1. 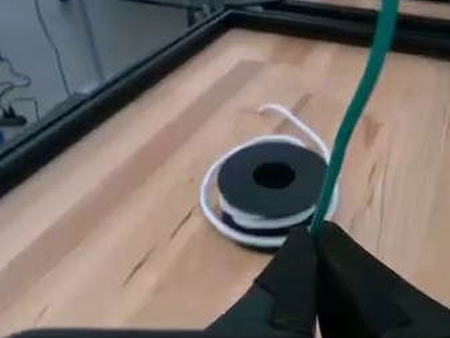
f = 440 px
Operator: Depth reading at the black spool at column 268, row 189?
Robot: About 24.9 cm.
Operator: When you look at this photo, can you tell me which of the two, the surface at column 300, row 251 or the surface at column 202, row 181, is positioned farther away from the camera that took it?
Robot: The surface at column 202, row 181, it's more distant.
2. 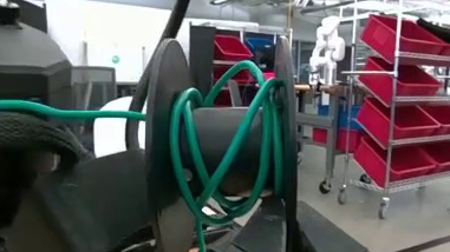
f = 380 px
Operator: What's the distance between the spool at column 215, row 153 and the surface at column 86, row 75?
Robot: Straight line: 383.0 cm.
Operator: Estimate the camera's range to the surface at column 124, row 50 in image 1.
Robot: 240.1 cm or so.
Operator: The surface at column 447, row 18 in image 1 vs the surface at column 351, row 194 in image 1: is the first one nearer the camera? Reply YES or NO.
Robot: NO
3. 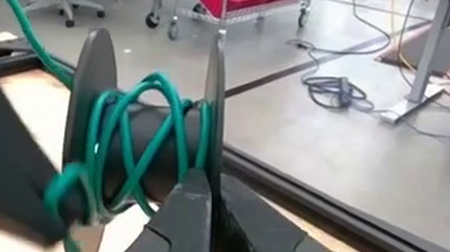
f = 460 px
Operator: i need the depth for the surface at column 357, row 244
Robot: Maybe 36.2 cm.
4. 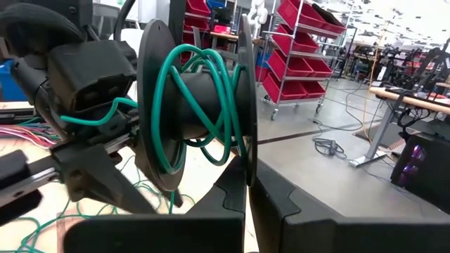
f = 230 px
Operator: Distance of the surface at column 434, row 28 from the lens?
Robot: About 428.1 cm.
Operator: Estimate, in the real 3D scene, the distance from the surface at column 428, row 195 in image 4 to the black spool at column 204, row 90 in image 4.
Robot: Straight line: 250.0 cm.
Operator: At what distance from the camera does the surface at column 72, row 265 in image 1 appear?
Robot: Somewhere near 26.1 cm.
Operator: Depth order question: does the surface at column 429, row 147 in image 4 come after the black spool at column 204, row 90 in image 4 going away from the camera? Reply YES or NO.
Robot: YES
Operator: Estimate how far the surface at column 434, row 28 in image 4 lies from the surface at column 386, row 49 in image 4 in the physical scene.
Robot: Somewhere around 76.1 cm.
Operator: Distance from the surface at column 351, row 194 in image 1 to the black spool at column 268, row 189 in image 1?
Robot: Close to 7.2 cm.
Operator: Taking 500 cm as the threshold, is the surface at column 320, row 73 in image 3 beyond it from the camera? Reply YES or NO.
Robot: NO
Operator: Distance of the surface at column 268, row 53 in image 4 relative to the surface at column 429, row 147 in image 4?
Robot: approx 220.6 cm
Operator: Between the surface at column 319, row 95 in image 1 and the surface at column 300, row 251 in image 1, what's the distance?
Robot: Best guess: 32.9 cm.
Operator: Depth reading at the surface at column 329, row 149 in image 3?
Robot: Roughly 210.3 cm.
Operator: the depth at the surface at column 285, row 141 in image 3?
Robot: Maybe 212.5 cm.
